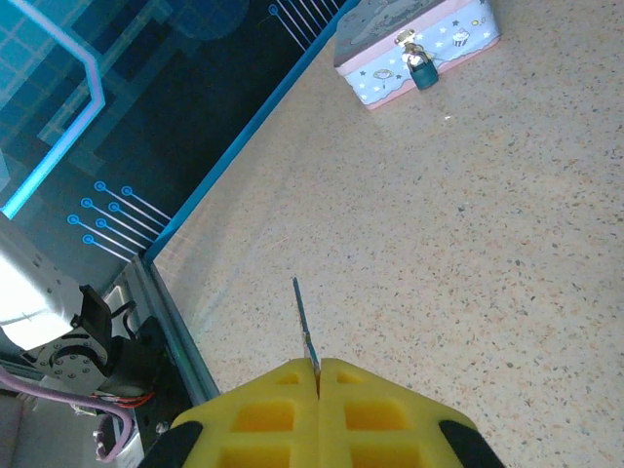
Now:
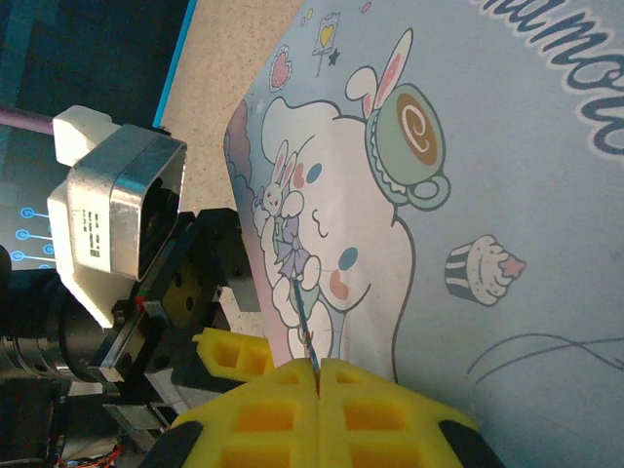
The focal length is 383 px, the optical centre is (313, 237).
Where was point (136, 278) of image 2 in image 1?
moved
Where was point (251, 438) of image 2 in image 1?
on the gripper
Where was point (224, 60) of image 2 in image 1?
[326, 119]
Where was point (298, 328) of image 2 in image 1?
moved
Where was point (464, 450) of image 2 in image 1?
on the gripper
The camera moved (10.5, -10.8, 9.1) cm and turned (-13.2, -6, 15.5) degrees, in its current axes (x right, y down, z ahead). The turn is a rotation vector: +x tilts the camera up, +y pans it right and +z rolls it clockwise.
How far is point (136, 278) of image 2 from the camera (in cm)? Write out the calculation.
In image 1: it moved, so can't triangulate
Estimated depth ~ 14.1 cm
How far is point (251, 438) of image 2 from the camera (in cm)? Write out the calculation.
In image 1: it moves with the camera, so can't triangulate
Estimated depth ~ 6.0 cm
